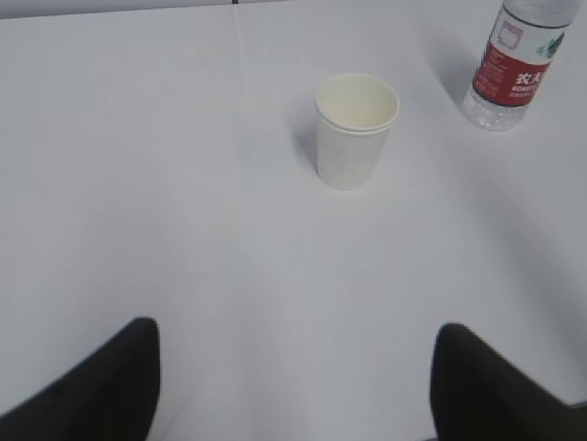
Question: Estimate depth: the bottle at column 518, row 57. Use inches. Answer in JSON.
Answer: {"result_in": 16.8}

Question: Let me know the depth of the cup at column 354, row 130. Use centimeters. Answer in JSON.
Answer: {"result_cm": 38.6}

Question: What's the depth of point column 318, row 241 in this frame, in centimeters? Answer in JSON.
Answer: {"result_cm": 41.1}

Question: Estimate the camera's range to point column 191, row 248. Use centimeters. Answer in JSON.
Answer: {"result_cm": 40.1}

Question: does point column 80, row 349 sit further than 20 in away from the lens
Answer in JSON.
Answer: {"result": false}

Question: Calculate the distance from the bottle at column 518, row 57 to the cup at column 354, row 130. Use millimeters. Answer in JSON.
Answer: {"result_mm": 163}

